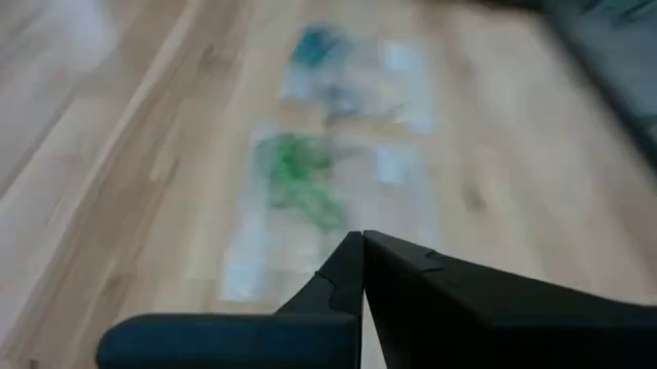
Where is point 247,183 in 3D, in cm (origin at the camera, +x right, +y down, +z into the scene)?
(-6.3, -0.2, 25.4)

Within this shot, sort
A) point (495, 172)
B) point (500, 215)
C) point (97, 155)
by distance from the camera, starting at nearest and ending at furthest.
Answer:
point (97, 155) < point (500, 215) < point (495, 172)

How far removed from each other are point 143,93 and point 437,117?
0.904 feet

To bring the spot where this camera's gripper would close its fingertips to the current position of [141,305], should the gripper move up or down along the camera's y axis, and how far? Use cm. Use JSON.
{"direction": "down", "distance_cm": 5.2}

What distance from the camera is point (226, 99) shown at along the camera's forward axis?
0.980 feet

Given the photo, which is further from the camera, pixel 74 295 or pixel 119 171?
pixel 119 171

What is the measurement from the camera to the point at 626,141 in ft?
1.209

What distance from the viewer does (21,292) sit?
7.40 inches

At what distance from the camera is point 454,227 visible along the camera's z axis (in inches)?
10.38

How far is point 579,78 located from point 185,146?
482mm

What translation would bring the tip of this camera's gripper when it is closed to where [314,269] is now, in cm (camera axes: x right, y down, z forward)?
(-2.1, 3.8, 11.6)

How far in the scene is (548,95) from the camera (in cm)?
39.3

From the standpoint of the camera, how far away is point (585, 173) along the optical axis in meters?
0.327

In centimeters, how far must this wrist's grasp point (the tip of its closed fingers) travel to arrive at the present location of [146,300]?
15.7

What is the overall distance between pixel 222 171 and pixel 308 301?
212 millimetres

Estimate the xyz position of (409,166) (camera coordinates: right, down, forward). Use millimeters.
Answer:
(69, -17, 291)

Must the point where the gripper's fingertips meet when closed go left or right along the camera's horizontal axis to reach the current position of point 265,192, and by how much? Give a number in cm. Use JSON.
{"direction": "left", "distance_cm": 6.0}

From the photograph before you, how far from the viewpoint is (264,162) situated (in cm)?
26.8

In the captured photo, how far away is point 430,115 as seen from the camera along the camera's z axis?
1.099 feet

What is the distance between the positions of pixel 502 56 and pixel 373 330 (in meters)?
0.448

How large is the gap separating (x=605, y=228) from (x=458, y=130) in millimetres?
154

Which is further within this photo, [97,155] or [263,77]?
[263,77]

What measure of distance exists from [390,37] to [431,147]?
0.566 feet

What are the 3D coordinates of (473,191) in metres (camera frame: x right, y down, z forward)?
(0.125, 0.004, 0.288)

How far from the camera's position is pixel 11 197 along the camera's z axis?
0.217m

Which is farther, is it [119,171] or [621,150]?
[621,150]

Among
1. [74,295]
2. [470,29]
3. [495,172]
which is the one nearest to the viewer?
[74,295]
